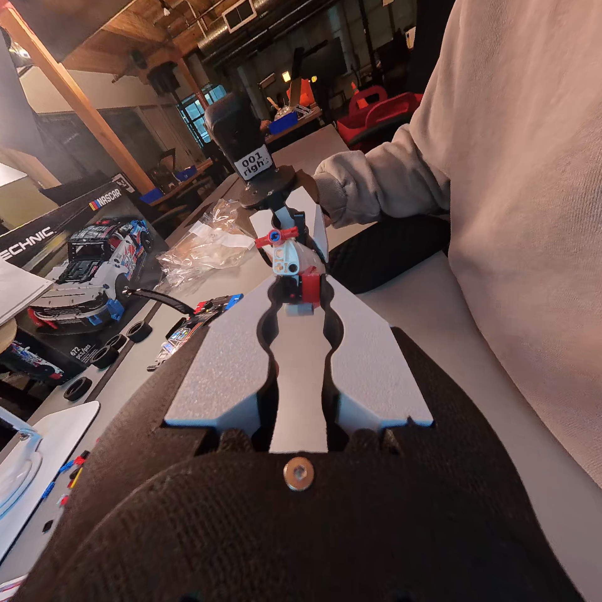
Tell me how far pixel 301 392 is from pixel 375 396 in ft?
0.689

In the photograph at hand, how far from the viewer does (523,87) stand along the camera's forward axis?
166 mm

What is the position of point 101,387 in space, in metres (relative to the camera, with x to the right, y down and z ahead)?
(-0.351, 0.152, 0.445)

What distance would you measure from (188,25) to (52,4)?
118.26 inches

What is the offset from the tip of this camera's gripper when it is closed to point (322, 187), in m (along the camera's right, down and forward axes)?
(0.029, -0.136, 0.183)

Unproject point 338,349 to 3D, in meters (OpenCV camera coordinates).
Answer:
(0.013, 0.016, 0.085)

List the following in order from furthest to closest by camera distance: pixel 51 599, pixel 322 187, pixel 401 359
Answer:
pixel 322 187 > pixel 401 359 > pixel 51 599

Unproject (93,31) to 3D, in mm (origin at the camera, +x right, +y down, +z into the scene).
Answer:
(-2552, -3324, 3112)

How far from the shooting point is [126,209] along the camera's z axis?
0.653 meters

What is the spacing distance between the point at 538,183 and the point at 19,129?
2.621 feet

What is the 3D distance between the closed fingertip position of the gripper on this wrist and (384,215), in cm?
29.8

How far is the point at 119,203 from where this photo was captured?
64.1 centimetres

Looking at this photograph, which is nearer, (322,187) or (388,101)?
(322,187)

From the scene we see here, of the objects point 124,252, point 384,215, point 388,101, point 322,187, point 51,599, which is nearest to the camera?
point 51,599

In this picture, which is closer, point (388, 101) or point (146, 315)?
point (146, 315)

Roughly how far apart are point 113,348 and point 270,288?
1.773ft

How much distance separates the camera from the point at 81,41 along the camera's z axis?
10.303 feet

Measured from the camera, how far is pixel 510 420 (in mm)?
178

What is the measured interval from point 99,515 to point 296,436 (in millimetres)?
209

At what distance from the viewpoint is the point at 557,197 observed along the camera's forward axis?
5.35 inches

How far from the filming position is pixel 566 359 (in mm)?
149

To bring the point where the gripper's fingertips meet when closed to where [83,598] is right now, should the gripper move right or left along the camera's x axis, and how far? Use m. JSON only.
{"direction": "left", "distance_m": 0.031}

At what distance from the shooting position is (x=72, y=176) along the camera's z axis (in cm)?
310.6

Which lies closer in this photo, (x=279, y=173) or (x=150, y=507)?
(x=150, y=507)

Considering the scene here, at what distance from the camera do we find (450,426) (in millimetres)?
62

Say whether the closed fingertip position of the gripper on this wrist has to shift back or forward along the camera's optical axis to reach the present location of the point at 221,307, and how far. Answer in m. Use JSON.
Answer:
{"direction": "forward", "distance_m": 0.216}

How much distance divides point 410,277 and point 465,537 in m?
0.313
